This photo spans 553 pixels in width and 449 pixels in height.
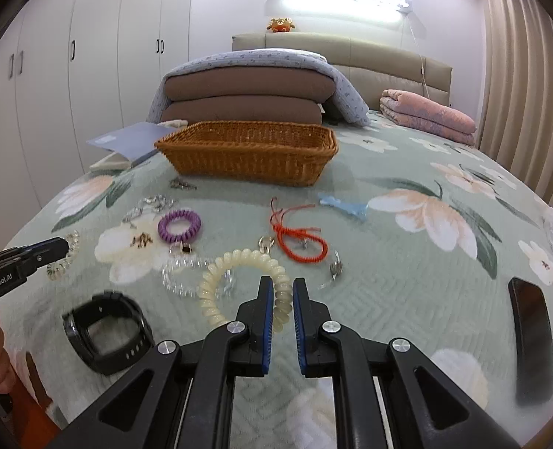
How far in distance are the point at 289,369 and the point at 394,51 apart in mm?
2045

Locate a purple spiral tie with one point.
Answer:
(179,226)

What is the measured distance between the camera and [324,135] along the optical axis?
1.302 ft

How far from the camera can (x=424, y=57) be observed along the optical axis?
1.183m

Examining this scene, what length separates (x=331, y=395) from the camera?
0.351 ft

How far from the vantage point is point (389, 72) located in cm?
132.1

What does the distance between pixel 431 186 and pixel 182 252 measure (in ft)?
1.402

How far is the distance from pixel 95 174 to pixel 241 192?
0.413 meters

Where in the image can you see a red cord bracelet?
(301, 242)

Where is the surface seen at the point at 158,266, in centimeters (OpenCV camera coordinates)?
(-11.2, 3.9, 19.2)

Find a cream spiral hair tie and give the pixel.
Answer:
(222,268)

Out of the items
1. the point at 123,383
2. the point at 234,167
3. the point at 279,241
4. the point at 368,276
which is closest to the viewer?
the point at 123,383

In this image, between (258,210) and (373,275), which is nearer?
(373,275)

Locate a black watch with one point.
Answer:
[107, 330]

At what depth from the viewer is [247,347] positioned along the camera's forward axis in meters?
0.069

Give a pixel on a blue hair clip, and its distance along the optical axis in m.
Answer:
(343,205), 0.278 m

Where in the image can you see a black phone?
(532, 337)

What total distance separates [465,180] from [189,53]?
7.722 feet

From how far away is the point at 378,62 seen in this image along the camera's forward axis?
1.296 metres

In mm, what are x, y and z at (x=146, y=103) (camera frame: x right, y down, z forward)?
(-984, -904, 1314)

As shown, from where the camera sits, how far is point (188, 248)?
8.38 inches

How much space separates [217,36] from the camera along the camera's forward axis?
148.9 centimetres

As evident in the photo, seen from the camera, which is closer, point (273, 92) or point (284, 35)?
point (273, 92)
